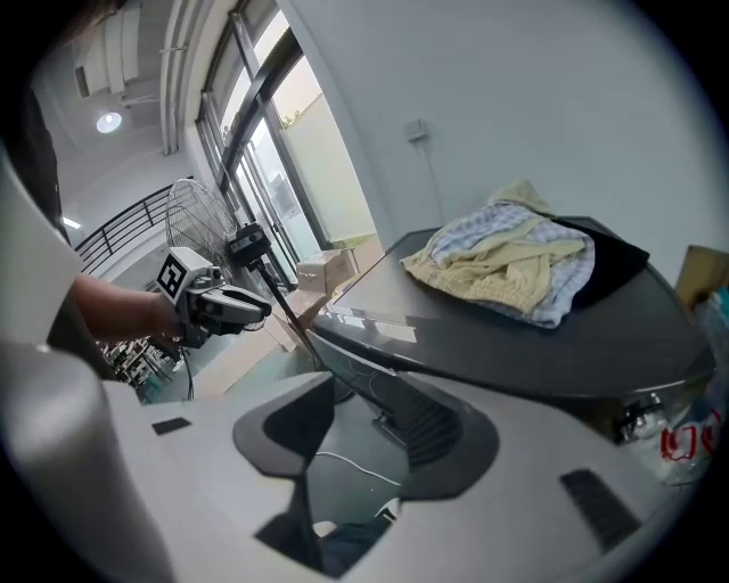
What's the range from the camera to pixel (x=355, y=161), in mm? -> 776
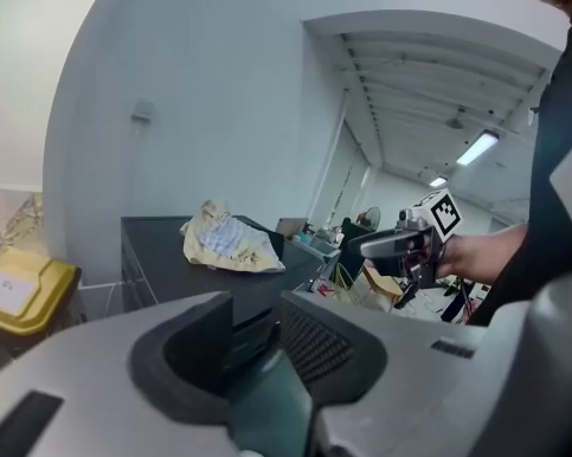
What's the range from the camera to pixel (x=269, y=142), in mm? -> 1192
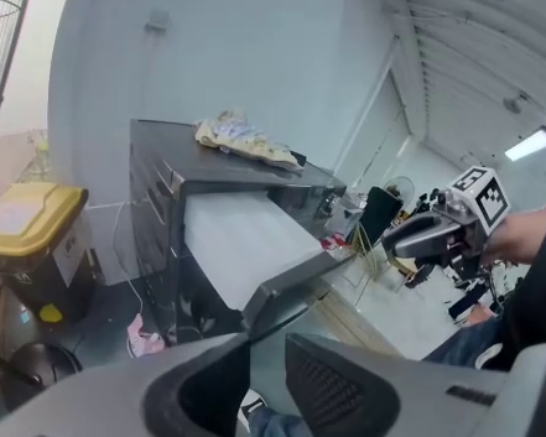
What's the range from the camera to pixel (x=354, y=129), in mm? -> 1915
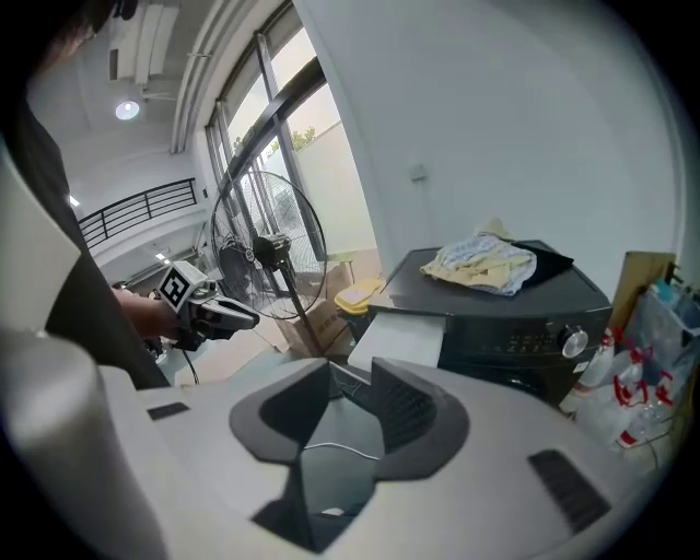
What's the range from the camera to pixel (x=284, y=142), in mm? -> 1483
